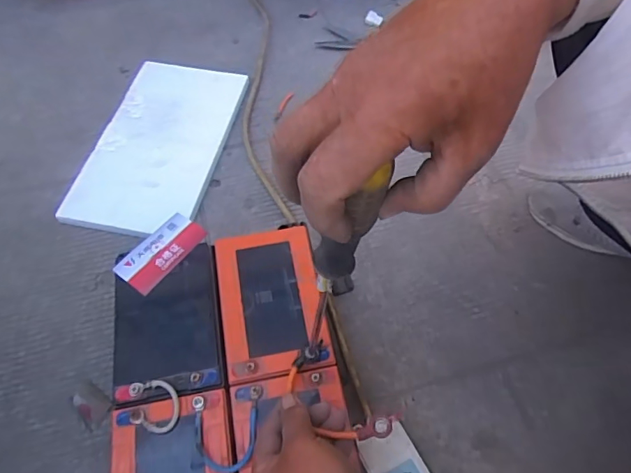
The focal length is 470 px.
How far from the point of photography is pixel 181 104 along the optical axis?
2.376ft

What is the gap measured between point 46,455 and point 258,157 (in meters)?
0.453

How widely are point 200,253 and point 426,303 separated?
28.0 centimetres

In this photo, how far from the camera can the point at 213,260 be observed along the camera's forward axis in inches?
19.67

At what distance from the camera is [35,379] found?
537mm

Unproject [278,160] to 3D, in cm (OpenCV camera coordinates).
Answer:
(-1.8, -3.7, 22.5)

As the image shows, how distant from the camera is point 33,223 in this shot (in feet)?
2.094

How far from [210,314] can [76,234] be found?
28.5cm

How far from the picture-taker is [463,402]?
52.5 cm

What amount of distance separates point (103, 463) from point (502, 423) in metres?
0.429

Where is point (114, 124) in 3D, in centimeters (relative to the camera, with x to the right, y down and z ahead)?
(-30.5, -17.0, 71.0)

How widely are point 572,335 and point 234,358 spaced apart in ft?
1.332

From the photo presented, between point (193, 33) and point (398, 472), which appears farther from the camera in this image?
point (193, 33)

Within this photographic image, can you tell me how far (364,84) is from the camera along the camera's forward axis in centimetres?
19.7

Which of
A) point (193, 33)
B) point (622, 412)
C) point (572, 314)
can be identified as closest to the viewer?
point (622, 412)

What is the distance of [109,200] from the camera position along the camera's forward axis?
25.05 inches

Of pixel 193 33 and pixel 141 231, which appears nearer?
pixel 141 231

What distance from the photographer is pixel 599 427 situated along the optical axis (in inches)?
20.23

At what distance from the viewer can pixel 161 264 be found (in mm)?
491

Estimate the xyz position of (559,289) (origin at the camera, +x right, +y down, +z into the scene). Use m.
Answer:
(0.310, 0.068, 0.596)

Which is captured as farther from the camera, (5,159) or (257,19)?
(257,19)

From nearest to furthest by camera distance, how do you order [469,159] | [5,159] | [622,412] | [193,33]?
[469,159], [622,412], [5,159], [193,33]

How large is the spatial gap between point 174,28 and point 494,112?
0.803 meters
